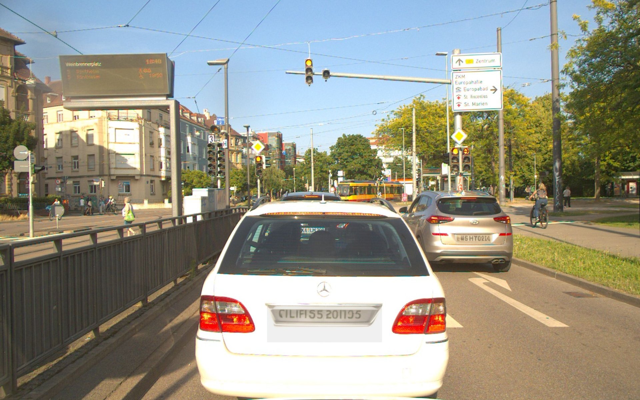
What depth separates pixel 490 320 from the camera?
6.78 m

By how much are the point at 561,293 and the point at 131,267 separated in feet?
21.7

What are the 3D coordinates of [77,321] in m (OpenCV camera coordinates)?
(-2.07, 1.00, 4.50)

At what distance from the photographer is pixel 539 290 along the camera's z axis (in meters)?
8.96

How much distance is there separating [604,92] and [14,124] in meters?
40.6

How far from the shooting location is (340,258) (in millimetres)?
3423

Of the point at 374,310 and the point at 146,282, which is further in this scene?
the point at 146,282

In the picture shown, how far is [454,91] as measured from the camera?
19.1m

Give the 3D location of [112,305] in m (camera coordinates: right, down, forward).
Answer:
(-2.08, 1.01, 5.25)

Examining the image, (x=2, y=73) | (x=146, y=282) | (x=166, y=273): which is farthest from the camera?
(x=2, y=73)

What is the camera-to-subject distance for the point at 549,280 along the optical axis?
1007 cm

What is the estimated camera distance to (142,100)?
27.9 ft

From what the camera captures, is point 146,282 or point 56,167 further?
point 56,167

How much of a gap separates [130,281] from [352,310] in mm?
3407

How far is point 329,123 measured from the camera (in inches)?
2292

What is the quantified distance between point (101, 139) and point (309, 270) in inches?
3018

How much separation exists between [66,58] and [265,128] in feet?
47.7

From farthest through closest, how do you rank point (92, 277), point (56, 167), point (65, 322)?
point (56, 167), point (92, 277), point (65, 322)

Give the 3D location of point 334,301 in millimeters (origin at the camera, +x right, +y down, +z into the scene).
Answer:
(56, 605, 3274)

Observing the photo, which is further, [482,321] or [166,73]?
[166,73]

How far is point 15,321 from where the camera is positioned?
351 centimetres

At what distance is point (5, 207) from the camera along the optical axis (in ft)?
151

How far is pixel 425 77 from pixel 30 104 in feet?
152
